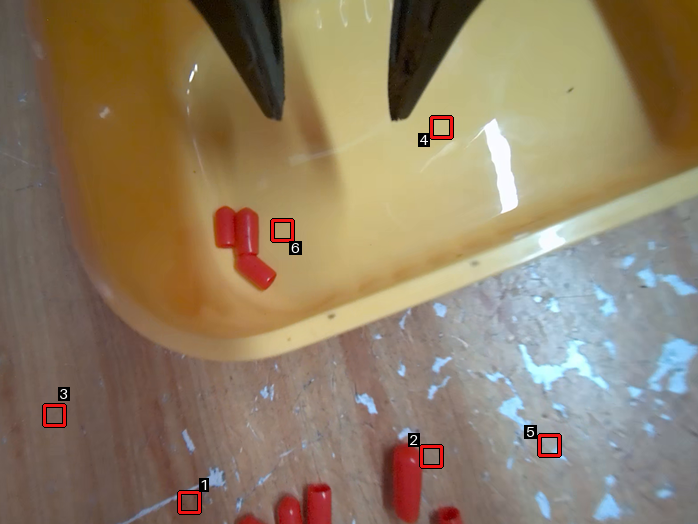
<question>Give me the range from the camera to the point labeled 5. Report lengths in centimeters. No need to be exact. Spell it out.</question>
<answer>Thirteen centimetres</answer>
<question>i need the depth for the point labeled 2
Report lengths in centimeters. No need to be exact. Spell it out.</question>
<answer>Thirteen centimetres</answer>
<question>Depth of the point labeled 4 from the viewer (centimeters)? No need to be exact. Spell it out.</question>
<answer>Fifteen centimetres</answer>
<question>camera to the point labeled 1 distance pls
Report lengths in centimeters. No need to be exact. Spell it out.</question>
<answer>Thirteen centimetres</answer>
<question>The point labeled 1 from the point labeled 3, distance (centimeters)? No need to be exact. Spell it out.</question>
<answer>Eight centimetres</answer>
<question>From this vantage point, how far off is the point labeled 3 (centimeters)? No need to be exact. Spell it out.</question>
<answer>Fourteen centimetres</answer>
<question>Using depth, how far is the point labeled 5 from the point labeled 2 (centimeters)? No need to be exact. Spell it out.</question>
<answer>Five centimetres</answer>
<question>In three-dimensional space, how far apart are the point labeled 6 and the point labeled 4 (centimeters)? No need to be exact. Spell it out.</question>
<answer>Nine centimetres</answer>
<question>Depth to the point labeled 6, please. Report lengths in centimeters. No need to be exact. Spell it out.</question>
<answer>Fourteen centimetres</answer>
